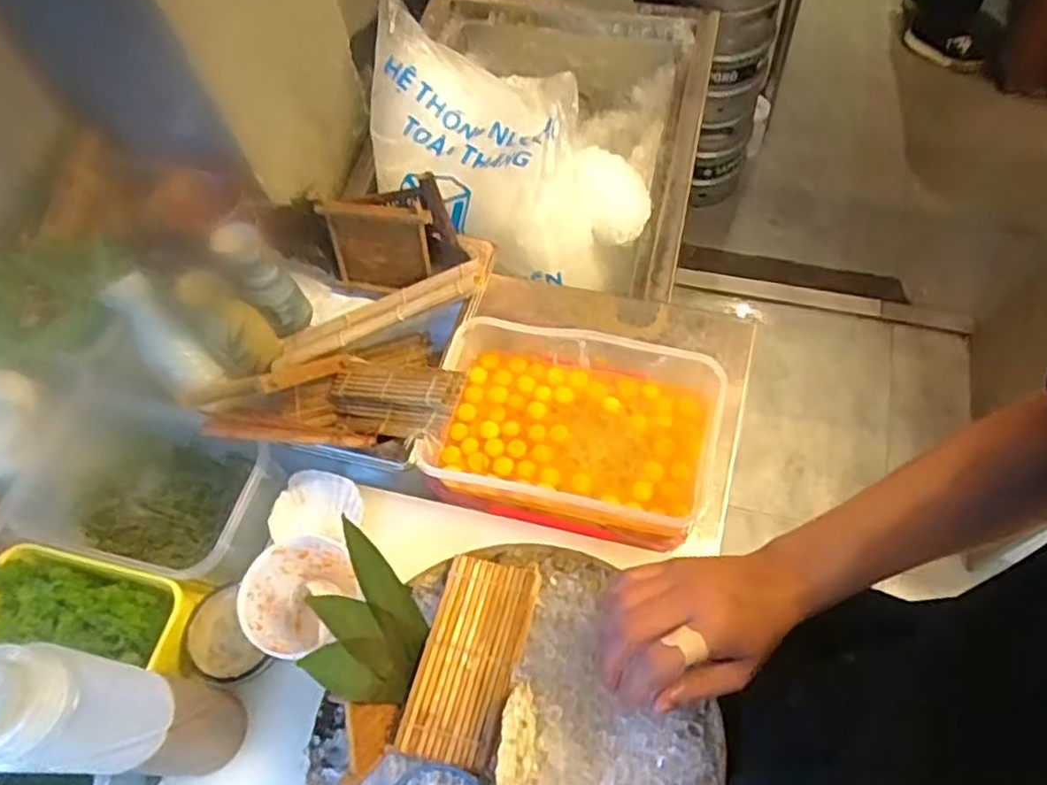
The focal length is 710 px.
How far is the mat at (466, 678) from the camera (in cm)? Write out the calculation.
Edges: (497, 563), (439, 763)
Actual size ≈ 15.1 cm
Size in pixels = sqrt((497 - 439)^2 + (763 - 563)^2) = 208 px
Distance from the camera = focal length * actual size / size in pixels = 710 * 15.1 / 208 = 51.5 cm
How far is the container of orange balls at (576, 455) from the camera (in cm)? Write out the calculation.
Edges: (415, 443), (701, 507)
Actual size ≈ 26.2 cm
Size in pixels = sqrt((701 - 415)^2 + (507 - 443)^2) = 293 px
Distance from the camera = focal length * actual size / size in pixels = 710 * 26.2 / 293 = 63.5 cm
